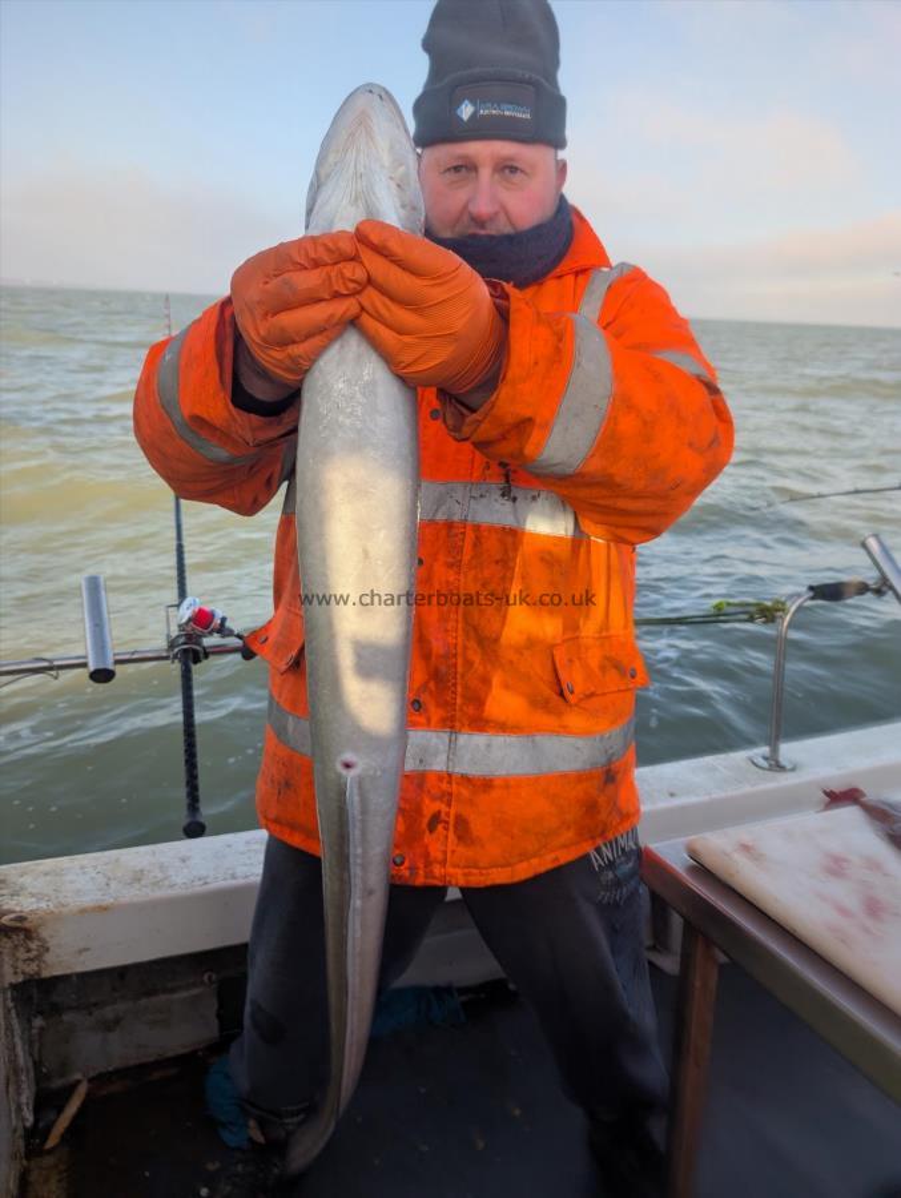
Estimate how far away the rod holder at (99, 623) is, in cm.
263.3
